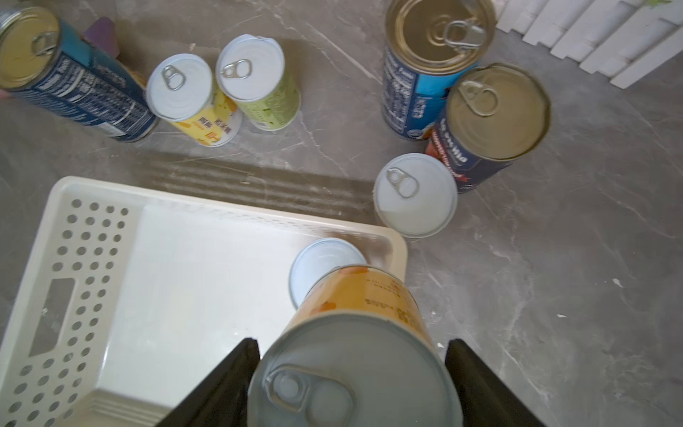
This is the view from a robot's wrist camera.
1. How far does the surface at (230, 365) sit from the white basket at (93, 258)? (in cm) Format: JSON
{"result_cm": 30.6}
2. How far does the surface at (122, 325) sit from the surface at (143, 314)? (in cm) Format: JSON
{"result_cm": 2.8}
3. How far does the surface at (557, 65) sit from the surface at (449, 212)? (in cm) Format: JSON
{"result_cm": 24.8}
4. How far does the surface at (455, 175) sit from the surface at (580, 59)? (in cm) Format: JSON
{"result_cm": 23.8}
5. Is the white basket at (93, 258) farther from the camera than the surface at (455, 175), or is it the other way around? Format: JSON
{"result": "white basket at (93, 258)"}
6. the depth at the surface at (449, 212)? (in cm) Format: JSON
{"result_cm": 22.0}
